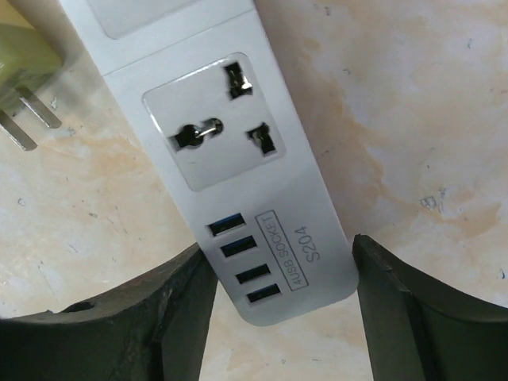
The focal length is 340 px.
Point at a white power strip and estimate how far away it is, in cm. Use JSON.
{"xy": [182, 51], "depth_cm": 9.6}
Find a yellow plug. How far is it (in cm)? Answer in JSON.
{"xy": [11, 61], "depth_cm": 9.8}
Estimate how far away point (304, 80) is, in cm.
13.1
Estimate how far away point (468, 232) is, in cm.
15.9
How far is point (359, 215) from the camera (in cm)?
15.2
